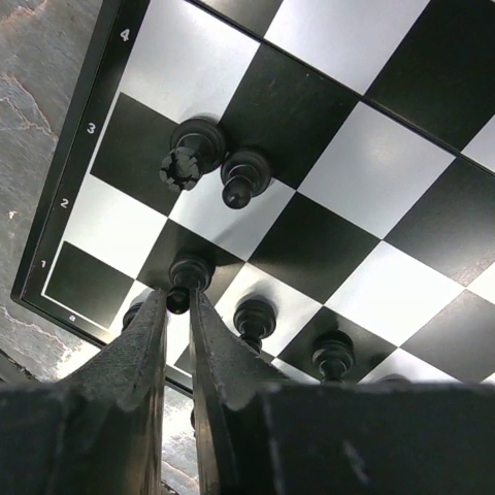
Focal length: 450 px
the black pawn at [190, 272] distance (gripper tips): 1.3 cm
